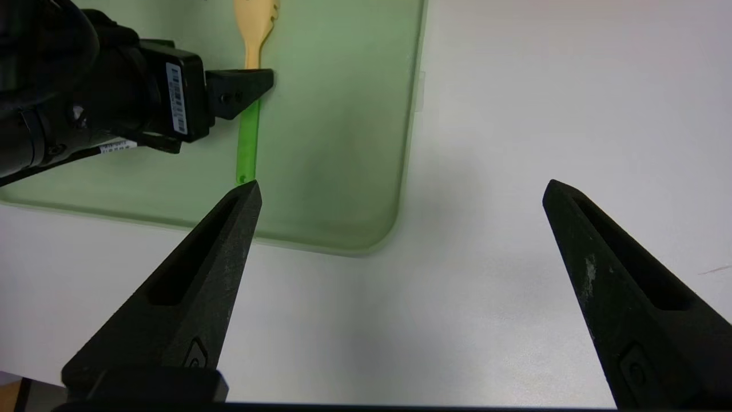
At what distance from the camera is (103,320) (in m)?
0.305

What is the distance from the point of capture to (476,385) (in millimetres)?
243

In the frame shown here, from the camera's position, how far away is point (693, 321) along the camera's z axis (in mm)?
66

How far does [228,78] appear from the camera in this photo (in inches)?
8.96

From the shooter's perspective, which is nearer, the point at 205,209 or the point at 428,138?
the point at 428,138

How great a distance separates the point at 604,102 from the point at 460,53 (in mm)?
104

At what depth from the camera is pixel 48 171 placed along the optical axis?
333mm

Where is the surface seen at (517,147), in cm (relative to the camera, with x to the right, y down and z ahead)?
(10.4, -4.3, 25.8)

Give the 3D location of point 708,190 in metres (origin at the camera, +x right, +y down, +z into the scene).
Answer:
(0.214, -0.011, 0.232)

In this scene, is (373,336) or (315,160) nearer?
(373,336)

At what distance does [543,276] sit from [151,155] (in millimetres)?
321

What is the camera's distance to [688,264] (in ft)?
0.750

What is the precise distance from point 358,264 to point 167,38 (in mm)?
263

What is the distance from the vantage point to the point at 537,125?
258mm

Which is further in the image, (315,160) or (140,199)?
(140,199)

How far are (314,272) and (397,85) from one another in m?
0.153

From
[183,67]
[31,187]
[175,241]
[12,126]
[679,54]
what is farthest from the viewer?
[31,187]

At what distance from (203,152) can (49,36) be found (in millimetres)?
145

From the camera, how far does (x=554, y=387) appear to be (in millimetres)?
234

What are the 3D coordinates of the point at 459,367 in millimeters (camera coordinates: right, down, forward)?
(60, 106, 247)

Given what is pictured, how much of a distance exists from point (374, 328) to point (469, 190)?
0.387 feet

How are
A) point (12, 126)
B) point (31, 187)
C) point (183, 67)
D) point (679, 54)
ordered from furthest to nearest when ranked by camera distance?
point (31, 187) → point (679, 54) → point (183, 67) → point (12, 126)

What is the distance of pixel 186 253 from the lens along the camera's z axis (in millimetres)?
84
